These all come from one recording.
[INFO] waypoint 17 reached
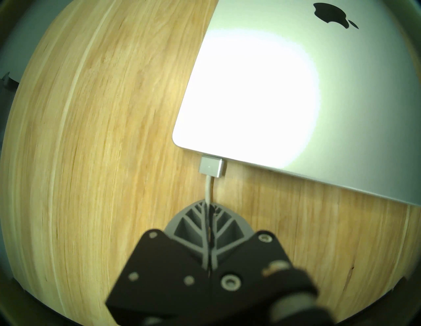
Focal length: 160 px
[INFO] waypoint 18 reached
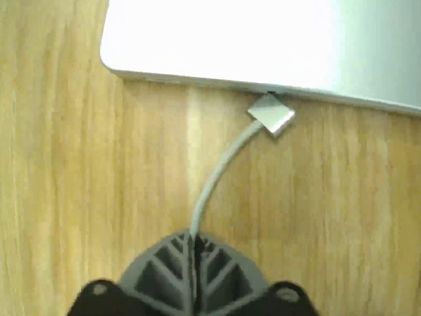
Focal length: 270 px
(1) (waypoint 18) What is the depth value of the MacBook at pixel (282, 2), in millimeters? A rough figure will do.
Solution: 100 millimeters
